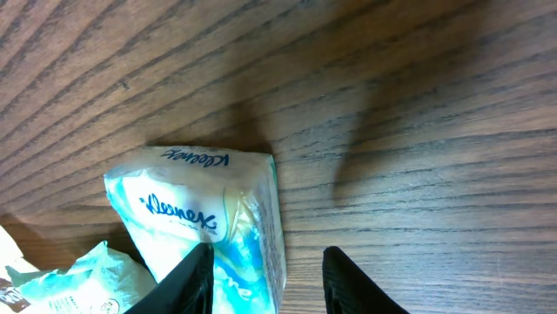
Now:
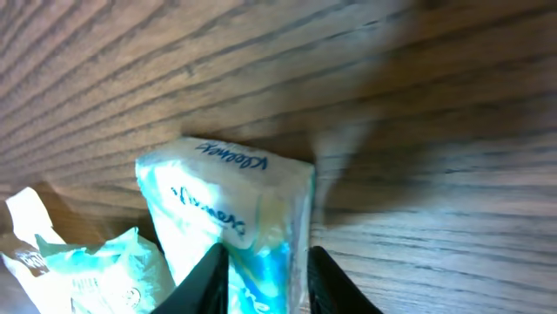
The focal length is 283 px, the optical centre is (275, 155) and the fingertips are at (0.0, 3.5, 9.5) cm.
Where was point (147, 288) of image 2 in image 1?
[124, 297]
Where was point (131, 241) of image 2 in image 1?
[102, 254]
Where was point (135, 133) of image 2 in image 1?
[87, 150]
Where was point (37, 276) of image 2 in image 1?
[19, 312]
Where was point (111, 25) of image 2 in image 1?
[43, 52]
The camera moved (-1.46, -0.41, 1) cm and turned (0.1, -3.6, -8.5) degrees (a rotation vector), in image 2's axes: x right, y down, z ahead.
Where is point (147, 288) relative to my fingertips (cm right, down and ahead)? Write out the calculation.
Match in image 1: (124, 297)
Lens distortion: small
Without the rotation = (124, 297) rotated by (-0.1, 3.6, 8.5) degrees = (127, 271)
Disparity in x = 127 − 147 = -20 px
Pixels from centre = 127 − 275 = -148 px
Depth = (focal length × move right − pixels from centre × move ahead) ÷ disparity = (283 × (-1.46) − (-148) × 1) ÷ (-20) = (-413.18 − (-148)) ÷ (-20) = -265.18 ÷ (-20) = 13.3 cm
Right of the camera = (x − centre x) × depth ÷ focal length = (147 − 275) × 13.3 ÷ 283 = -6.0 cm
Down from the camera = (y − centre y) × depth ÷ focal length = (288 − 155) × 13.3 ÷ 283 = 6.3 cm
From the fingertips = (right, down, depth) − fingertips = (-6.0, 6.3, 13.3) − (0.0, 3.5, 9.5) = (-6.0, 2.8, 3.8) cm
Between the fingers? no
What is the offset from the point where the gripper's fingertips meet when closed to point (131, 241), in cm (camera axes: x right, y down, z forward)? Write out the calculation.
Match in image 1: (102, 254)
Lens distortion: small
Without the rotation = (102, 254) rotated by (-0.1, 3.6, 8.5) degrees = (113, 227)
Disparity in x = 113 − 131 = -18 px
Pixels from centre = 113 − 275 = -162 px
Depth = (focal length × move right − pixels from centre × move ahead) ÷ disparity = (283 × (-1.46) − (-162) × 1) ÷ (-18) = (-413.18 − (-162)) ÷ (-18) = -251.18 ÷ (-18) = 14.0 cm
Right of the camera = (x − centre x) × depth ÷ focal length = (131 − 275) × 14.0 ÷ 283 = -7.1 cm
Down from the camera = (y − centre y) × depth ÷ focal length = (241 − 155) × 14.0 ÷ 283 = 4.3 cm
From the fingertips = (right, down, depth) − fingertips = (-7.1, 4.3, 14.0) − (0.0, 3.5, 9.5) = (-7.1, 0.8, 4.5) cm
Between the fingers? no
